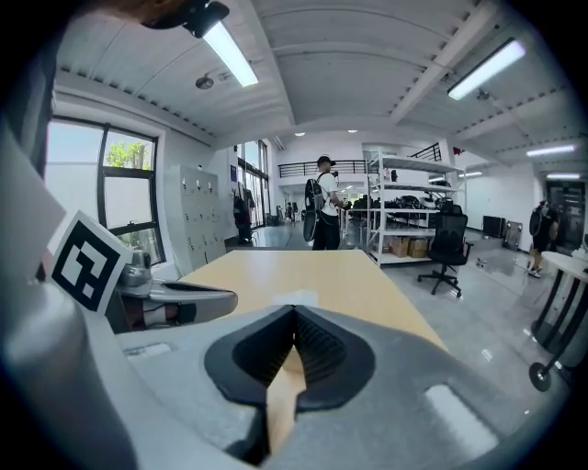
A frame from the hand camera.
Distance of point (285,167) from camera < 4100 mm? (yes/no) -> no
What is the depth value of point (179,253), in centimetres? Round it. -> 173 cm
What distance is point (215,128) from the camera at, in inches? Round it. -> 83 in
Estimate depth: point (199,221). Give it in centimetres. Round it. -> 190 cm
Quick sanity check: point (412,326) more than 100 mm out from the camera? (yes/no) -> yes
